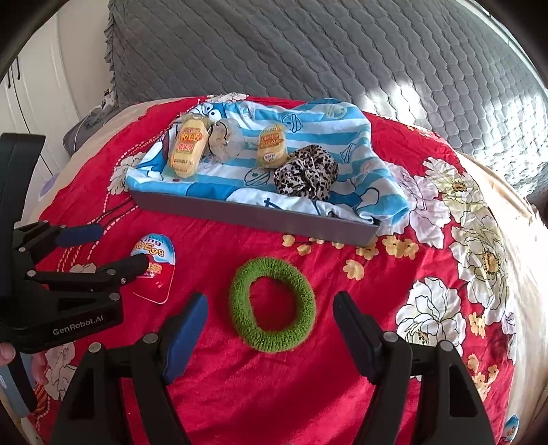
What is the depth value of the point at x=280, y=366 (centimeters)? 14.7 centimeters, roughly.
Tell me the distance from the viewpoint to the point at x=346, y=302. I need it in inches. 3.8 inches, roughly.
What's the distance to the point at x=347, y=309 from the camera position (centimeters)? About 9.3 centimeters from the camera.
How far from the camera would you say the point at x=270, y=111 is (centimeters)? Depth: 31.5 centimeters.
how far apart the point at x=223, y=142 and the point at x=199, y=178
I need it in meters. Roughly 0.062 meters.
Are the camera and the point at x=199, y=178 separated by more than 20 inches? No.
